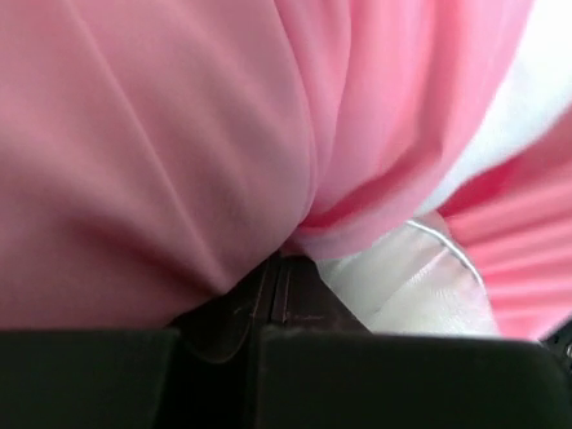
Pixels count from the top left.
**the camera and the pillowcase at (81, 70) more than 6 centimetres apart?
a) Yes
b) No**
a

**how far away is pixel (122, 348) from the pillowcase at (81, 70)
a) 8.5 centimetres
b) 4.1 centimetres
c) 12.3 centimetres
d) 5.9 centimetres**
a

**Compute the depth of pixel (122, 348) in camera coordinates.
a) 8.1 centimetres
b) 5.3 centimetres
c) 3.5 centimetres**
c

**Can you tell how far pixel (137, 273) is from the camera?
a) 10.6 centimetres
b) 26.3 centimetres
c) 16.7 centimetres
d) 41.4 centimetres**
a

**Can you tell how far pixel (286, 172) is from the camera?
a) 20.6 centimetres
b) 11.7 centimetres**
b

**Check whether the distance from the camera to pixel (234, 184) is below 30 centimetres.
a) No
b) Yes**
b

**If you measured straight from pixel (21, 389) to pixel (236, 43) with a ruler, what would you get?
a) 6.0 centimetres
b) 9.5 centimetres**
b

